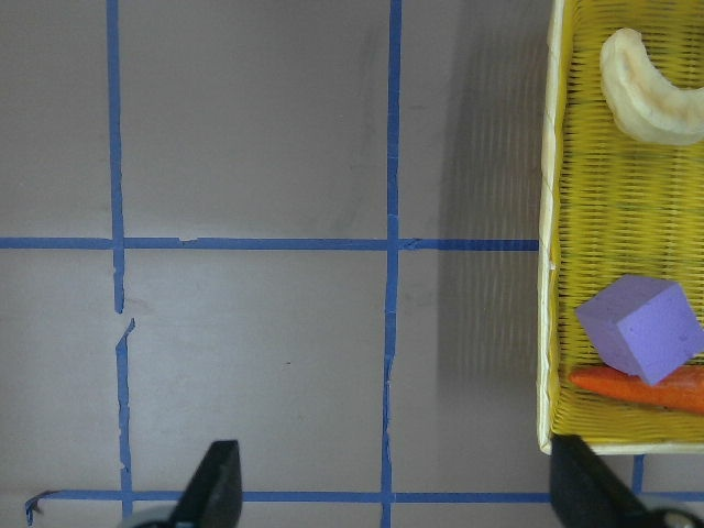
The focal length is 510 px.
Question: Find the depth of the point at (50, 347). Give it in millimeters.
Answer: 469

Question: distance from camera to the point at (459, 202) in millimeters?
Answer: 456

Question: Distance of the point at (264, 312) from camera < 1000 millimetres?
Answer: Yes

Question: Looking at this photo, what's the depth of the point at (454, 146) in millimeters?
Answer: 451

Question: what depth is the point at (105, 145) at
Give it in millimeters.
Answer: 450

